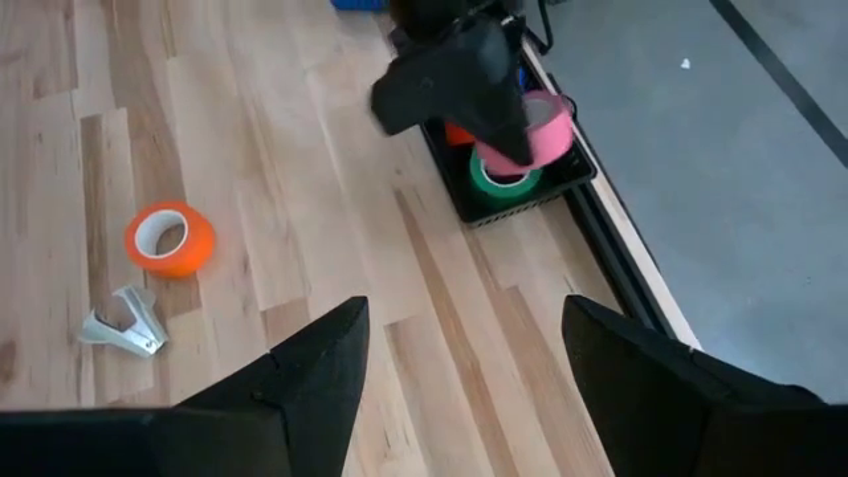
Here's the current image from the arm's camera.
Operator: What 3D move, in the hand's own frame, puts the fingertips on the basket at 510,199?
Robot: right 2.2 inches; down 1.5 inches; forward 9.7 inches
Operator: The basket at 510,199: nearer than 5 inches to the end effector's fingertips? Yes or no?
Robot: no
